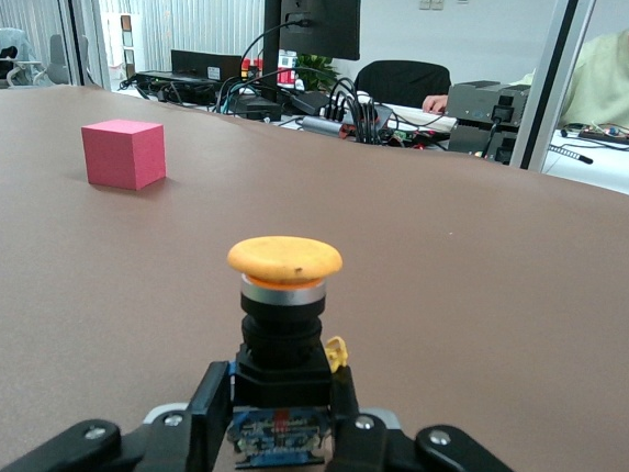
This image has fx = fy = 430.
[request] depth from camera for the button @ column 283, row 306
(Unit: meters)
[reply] I'd estimate 0.133m.
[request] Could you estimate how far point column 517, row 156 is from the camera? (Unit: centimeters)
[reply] I'd estimate 58.4cm.
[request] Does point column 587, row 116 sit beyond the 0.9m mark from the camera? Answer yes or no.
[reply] Yes.
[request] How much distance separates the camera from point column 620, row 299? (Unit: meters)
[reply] Looks like 0.312m.
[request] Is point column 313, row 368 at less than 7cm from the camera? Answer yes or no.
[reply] No.
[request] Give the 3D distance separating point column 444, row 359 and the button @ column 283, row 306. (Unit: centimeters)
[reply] Looks like 13.8cm.
